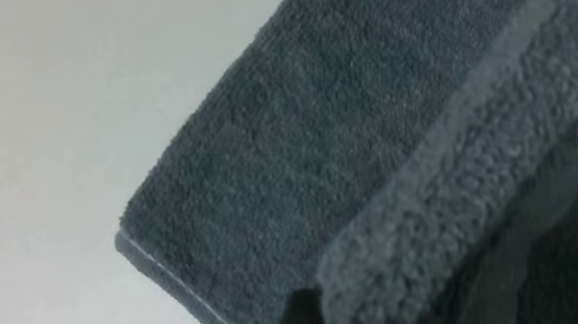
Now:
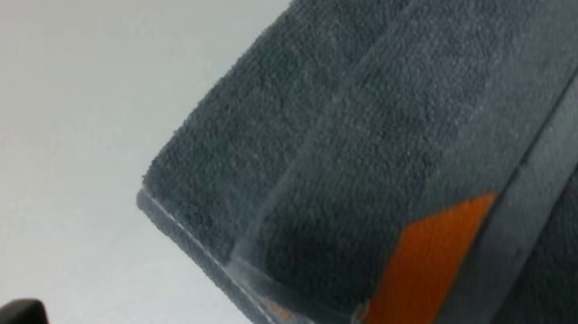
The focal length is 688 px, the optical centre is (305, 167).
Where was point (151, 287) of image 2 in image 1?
[118, 304]
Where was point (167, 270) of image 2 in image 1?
[134, 287]
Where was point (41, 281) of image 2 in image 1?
[9, 302]
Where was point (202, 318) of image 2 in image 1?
out of view
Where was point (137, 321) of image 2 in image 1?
out of view
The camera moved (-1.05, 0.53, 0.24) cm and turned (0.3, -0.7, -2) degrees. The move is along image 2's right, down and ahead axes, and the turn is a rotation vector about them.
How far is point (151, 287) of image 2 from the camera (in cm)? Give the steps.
In image 1: (118, 304)
Lens distortion: small
Corrected for the turn = (118, 304) rotated by (-0.3, 0.7, 2) degrees = (122, 301)
Parallax in x = 122 - 151 = -29 px
Pixels from centre = 122 - 305 = -183 px
Depth = (focal length * move right - pixels from centre * move ahead) / parallax = (688 * (-1.05) - (-183) * 0.24) / (-29) = (-722.4 - (-43.92)) / (-29) = -678.48 / (-29) = 23.4 cm
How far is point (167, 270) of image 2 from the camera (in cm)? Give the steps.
In image 1: (134, 287)
Lens distortion: small
Corrected for the turn = (134, 287) rotated by (-0.3, 0.7, 2) degrees = (139, 284)
Parallax in x = 139 - 167 = -28 px
Pixels from centre = 139 - 305 = -166 px
Depth = (focal length * move right - pixels from centre * move ahead) / parallax = (688 * (-1.05) - (-166) * 0.24) / (-28) = (-722.4 - (-39.84)) / (-28) = -682.56 / (-28) = 24.4 cm
